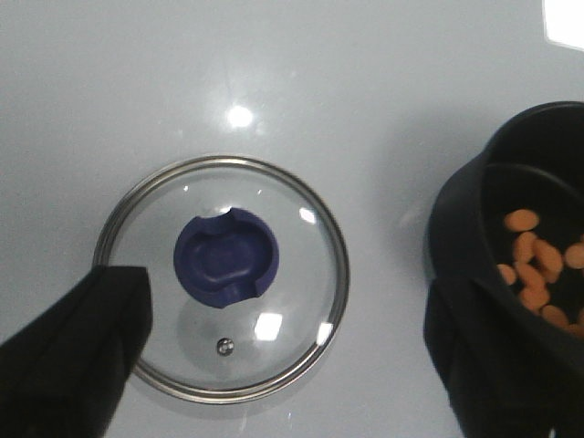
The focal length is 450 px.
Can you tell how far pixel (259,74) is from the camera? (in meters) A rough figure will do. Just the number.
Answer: 0.37
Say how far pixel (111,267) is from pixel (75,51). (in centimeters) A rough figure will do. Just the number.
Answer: 32
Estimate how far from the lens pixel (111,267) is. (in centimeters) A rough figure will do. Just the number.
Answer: 10
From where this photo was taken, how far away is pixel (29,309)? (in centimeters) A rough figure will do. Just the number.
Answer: 29
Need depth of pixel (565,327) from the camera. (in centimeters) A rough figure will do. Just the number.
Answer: 32
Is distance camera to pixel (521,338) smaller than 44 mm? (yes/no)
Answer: No.
